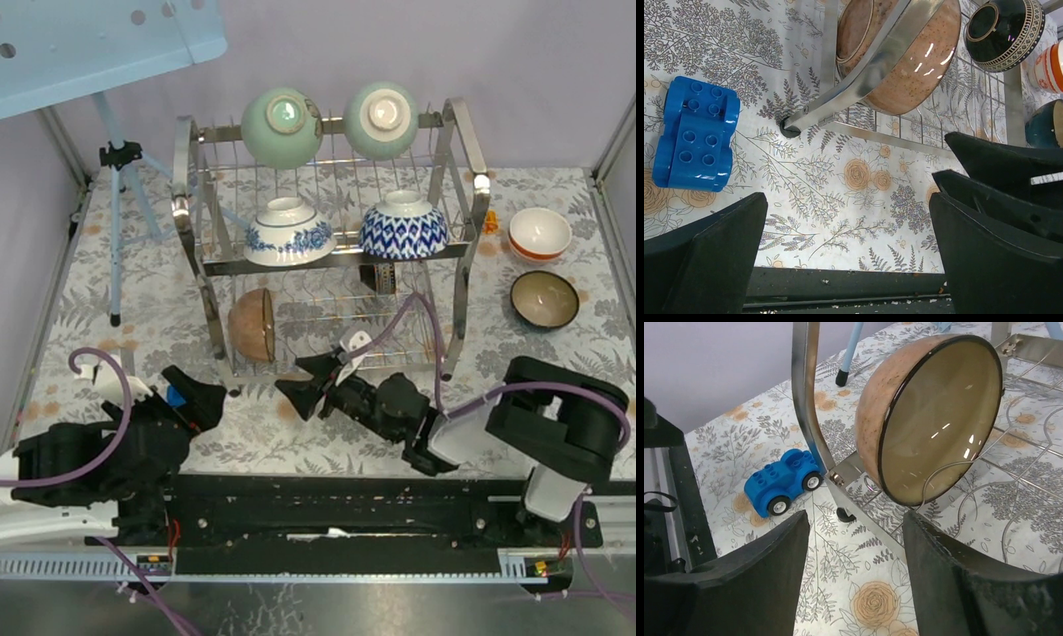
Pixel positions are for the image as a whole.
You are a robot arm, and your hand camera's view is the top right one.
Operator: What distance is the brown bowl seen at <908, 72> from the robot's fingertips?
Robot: It measures 12.5 cm.
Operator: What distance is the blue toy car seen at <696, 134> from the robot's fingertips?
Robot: It measures 14.7 cm.
